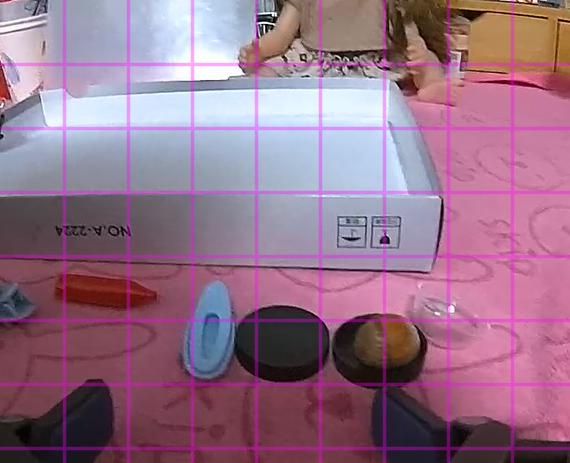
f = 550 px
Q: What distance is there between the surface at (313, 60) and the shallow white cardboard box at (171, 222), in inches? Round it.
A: 14 in.
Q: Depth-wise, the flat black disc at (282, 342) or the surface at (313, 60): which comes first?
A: The flat black disc at (282, 342).
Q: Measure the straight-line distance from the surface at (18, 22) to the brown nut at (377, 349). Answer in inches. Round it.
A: 21 in.
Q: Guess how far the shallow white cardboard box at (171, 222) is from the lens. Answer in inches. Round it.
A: 9 in.
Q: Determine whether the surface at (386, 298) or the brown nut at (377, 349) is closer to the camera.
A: The brown nut at (377, 349).
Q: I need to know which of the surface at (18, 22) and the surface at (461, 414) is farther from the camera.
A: The surface at (18, 22).
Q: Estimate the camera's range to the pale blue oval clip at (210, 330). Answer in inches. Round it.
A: 8 in.
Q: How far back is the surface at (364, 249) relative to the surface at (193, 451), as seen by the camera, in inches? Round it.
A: 3 in.
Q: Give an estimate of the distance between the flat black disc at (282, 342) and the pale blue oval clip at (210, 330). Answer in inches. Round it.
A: 1 in.
